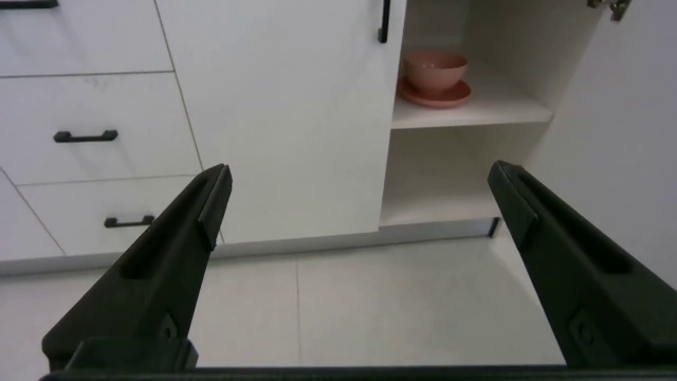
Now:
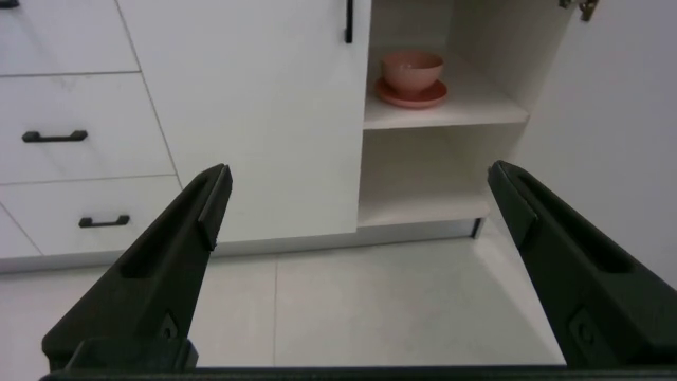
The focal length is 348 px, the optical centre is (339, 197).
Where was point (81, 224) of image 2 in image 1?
[107, 224]
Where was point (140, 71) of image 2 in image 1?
[173, 71]
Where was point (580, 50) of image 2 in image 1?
[609, 50]
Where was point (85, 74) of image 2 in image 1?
[118, 74]
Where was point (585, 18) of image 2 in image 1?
[616, 18]
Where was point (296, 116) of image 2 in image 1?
[325, 116]
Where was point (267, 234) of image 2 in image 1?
[289, 234]
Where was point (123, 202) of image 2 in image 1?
[147, 202]
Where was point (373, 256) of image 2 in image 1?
[393, 255]
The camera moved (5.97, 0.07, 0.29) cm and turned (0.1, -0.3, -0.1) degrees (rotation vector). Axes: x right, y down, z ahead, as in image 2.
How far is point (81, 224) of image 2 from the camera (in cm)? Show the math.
Same point in image 1: (107, 224)
Lens distortion: small
With the camera's turn undone = (107, 224) rotated by (-0.1, 0.3, 0.1) degrees = (110, 224)
Parallax in x = 110 - 81 = 29 px
Pixels from centre = 110 - 339 = -229 px
Depth = (focal length * move right - pixels from centre * move ahead) / parallax = (348 * 5.97 - (-229) * 0.29) / 29 = (2077.56 - (-66.41)) / 29 = 2143.97 / 29 = 73.9 cm
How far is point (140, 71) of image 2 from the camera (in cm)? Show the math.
Same point in image 1: (173, 71)
Lens distortion: small
With the camera's turn undone = (173, 71) rotated by (-0.1, 0.3, 0.1) degrees = (176, 72)
Parallax in x = 176 - 140 = 36 px
Pixels from centre = 176 - 339 = -163 px
Depth = (focal length * move right - pixels from centre * move ahead) / parallax = (348 * 5.97 - (-163) * 0.29) / 36 = (2077.56 - (-47.27)) / 36 = 2124.83 / 36 = 59.0 cm
